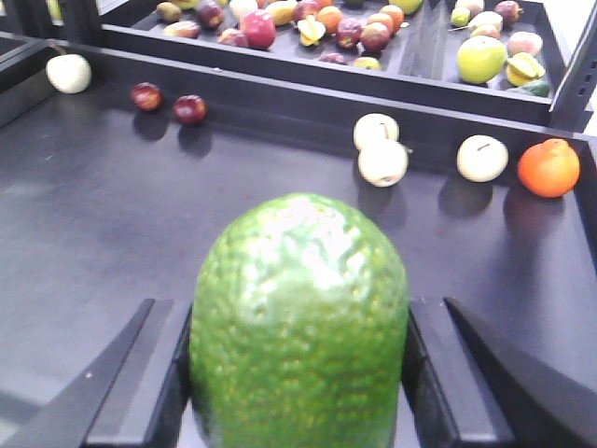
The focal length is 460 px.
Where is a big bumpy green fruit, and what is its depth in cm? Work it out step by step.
Position in the image: (301, 303)
Opposite edges: (192, 320), (406, 320)
Size in pixels = 406 - 192 = 214 px
True size ≈ 5.0 cm
Depth = focal length × true size / size in pixels = 460 × 5.0 / 214 = 10.7 cm
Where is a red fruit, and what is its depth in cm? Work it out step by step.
Position in the image: (257, 25)
Opposite edges: (246, 36), (274, 21)
Size in pixels = √((274 - 246)² + (36 - 21)²) = 32 px
True size ≈ 8.6 cm
Depth = focal length × true size / size in pixels = 460 × 8.6 / 32 = 123.6 cm
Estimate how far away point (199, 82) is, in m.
1.005
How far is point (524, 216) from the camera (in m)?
0.779
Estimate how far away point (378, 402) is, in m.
0.104
